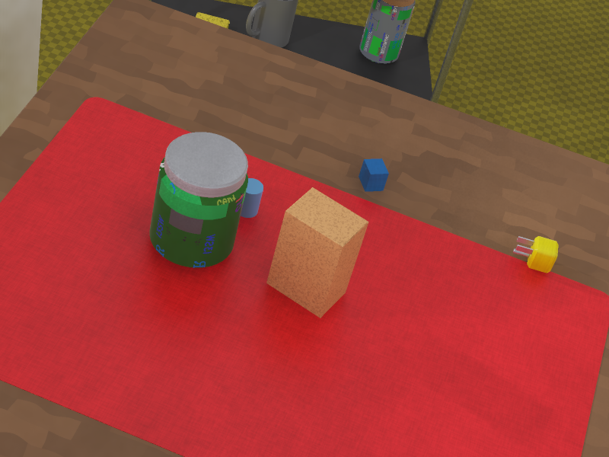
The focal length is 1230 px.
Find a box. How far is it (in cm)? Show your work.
Location: (316, 251)
Opposite edges: (278, 240), (354, 265)
Span in pixels = sqrt((354 - 278)**2 + (265 - 240)**2) = 80 px
Physical span ~ 7.3 cm
Depth = focal length * physical span / span in pixels = 1230 * 7.3 / 80 = 112.2 cm
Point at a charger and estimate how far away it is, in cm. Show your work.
Location: (538, 253)
Opposite edges: (516, 246), (556, 258)
Span in pixels = sqrt((556 - 516)**2 + (258 - 246)**2) = 42 px
Physical span ~ 4.0 cm
Depth = focal length * physical span / span in pixels = 1230 * 4.0 / 42 = 117.1 cm
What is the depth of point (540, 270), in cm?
123.1
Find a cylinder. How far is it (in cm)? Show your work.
Location: (252, 198)
Opposite edges: (248, 217), (256, 180)
Span in pixels = sqrt((256 - 248)**2 + (217 - 180)**2) = 38 px
Physical span ~ 3.8 cm
Depth = focal length * physical span / span in pixels = 1230 * 3.8 / 38 = 123.0 cm
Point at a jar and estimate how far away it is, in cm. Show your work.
Location: (199, 199)
Opposite edges: (183, 265), (213, 133)
Span in pixels = sqrt((213 - 183)**2 + (265 - 133)**2) = 135 px
Physical span ~ 12.4 cm
Depth = focal length * physical span / span in pixels = 1230 * 12.4 / 135 = 113.0 cm
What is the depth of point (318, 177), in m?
1.270
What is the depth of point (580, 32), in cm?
304.0
